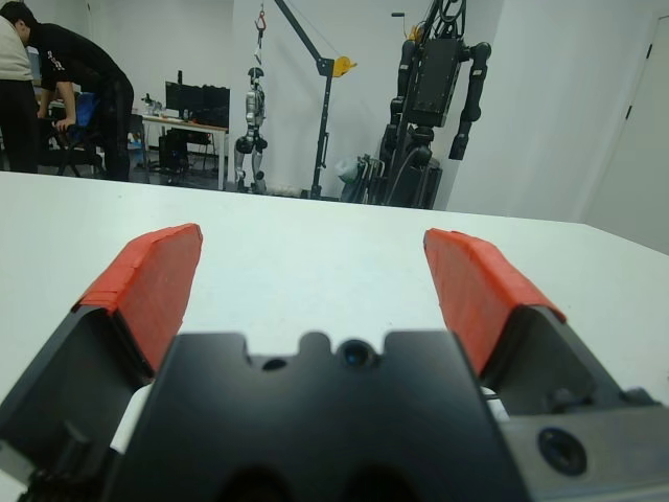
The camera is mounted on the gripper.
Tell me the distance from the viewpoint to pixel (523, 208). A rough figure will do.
Roughly 207 centimetres
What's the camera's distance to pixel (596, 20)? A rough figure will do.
Roughly 164 centimetres
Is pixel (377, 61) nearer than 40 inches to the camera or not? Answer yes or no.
No
